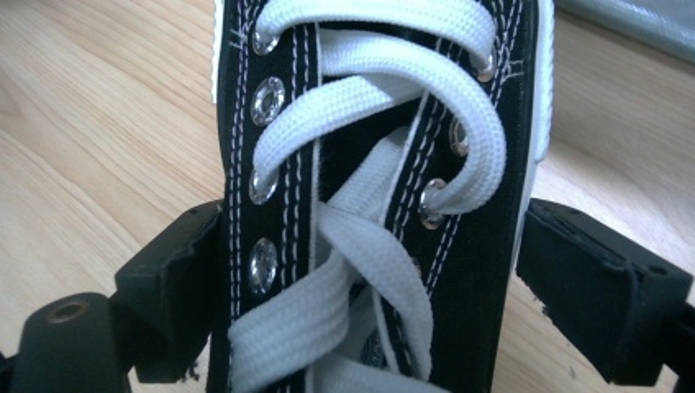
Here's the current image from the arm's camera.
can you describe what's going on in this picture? a black sneaker with white laces and white stitching is seen up close, sitting between two black gripper fingers. the laces are loosely threaded and some eyelets are empty. behind it is a light wood-grain surface, with a bit of something grayish in the top right corner.
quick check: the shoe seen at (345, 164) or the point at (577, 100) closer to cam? shoe seen at (345, 164)
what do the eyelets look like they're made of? they look like shiny silver metal.
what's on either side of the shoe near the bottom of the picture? black gripper fingers
